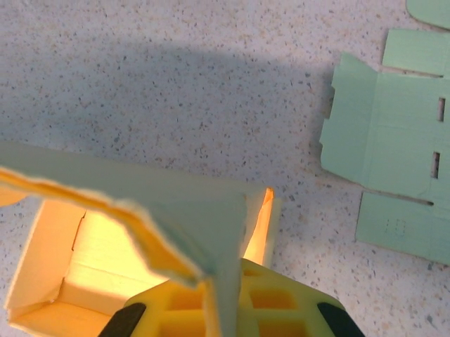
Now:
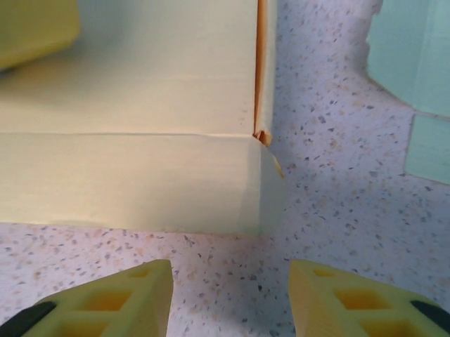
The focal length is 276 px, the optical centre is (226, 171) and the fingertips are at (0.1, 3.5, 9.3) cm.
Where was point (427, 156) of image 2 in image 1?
[372, 225]
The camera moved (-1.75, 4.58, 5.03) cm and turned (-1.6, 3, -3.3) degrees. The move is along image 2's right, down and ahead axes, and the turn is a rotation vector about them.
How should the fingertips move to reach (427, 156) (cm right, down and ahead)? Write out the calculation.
Match in image 1: (372, 225)
Lens distortion: small
Corrected for the turn = (372, 225) rotated by (1.6, -3, 3.3) degrees = (350, 223)
Shift in x = 350 − 427 = -77 px
Pixels from centre = 350 − 226 = 124 px
Depth = (focal length × move right − pixels from centre × move ahead) ÷ shift = (276 × (-1.75) − 124 × 5.03) ÷ (-77) = (-483 − 623.72) ÷ (-77) = -1106.72 ÷ (-77) = 14.4 cm
Right of the camera = (x − centre x) × depth ÷ focal length = (427 − 226) × 14.4 ÷ 276 = 10.5 cm
Down from the camera = (y − centre y) × depth ÷ focal length = (156 − 171) × 14.4 ÷ 276 = -0.8 cm
From the fingertips = (right, down, depth) − fingertips = (10.5, -0.8, 14.4) − (0.1, 3.5, 9.3) = (10.4, -4.3, 5.1) cm
Would closing now pinch that exact spot? no
